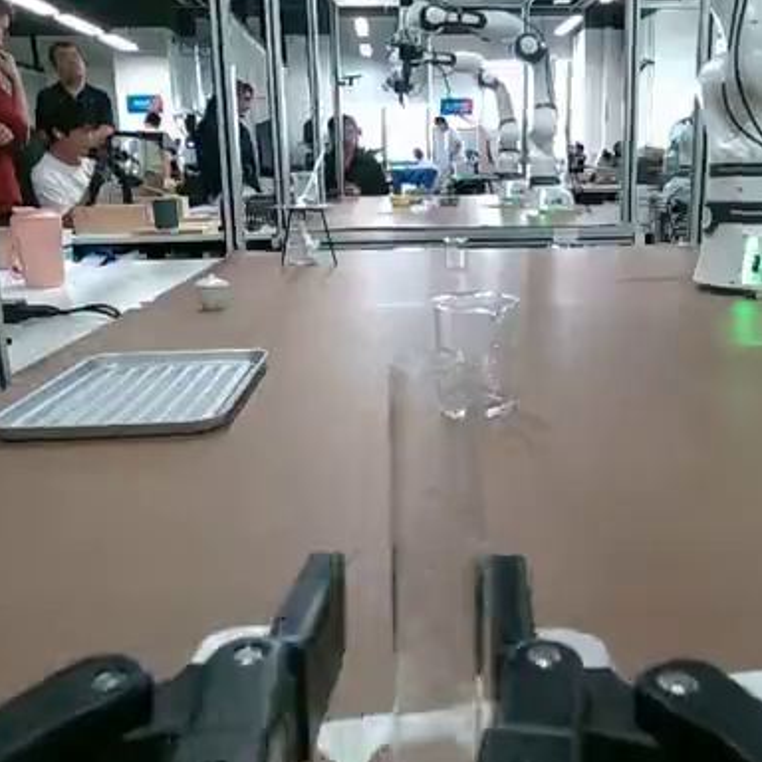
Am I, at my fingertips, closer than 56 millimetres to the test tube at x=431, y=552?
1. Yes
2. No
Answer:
1
